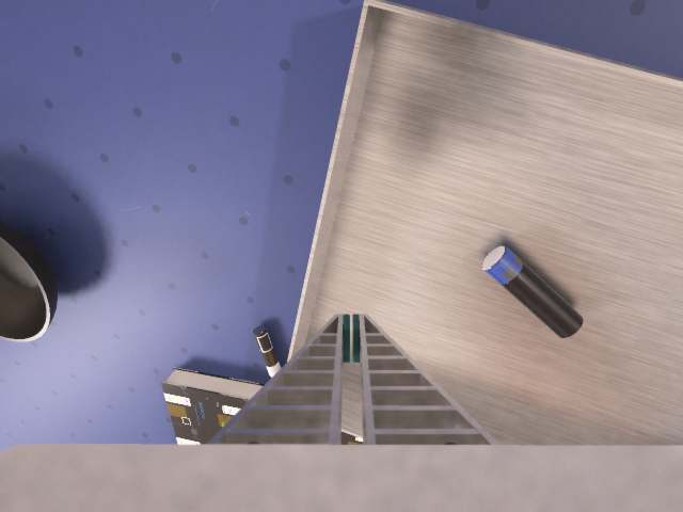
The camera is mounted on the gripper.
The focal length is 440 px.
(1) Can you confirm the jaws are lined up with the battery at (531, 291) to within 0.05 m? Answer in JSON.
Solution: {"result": false}
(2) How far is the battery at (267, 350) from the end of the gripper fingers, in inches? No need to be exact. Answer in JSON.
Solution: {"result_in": 7}
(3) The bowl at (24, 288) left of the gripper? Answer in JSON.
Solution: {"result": true}
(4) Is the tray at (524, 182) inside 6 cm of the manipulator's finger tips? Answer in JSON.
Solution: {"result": false}
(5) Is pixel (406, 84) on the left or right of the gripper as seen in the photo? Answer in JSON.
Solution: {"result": "right"}
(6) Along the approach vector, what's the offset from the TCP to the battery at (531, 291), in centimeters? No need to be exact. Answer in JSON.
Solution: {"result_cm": 8}
